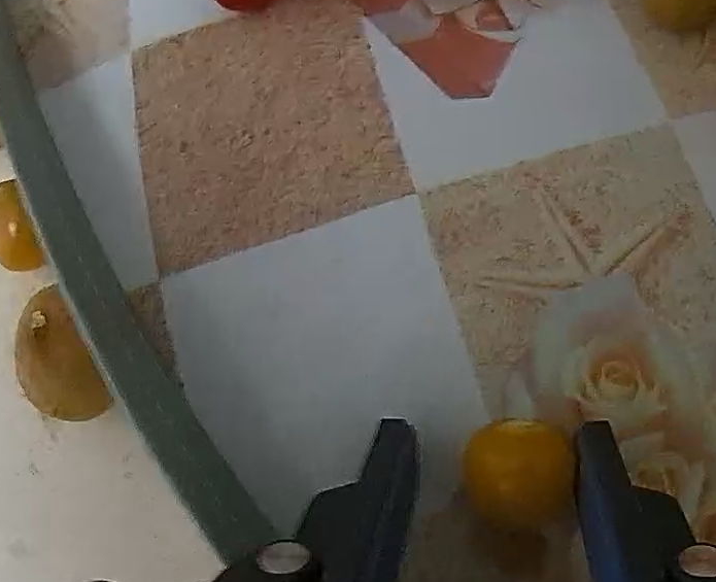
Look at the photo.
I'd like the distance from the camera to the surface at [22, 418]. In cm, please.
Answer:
Around 13.7 cm
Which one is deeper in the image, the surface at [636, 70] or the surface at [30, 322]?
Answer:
The surface at [636, 70]
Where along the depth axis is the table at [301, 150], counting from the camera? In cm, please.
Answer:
Around 14.6 cm
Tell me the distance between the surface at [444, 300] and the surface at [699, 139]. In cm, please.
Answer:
Around 7.2 cm
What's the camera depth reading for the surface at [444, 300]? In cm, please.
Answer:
Around 13.3 cm
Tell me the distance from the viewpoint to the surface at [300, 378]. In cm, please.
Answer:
Around 13.5 cm
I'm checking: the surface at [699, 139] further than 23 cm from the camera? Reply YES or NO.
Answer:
NO
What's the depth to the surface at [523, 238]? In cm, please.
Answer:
Around 13.4 cm
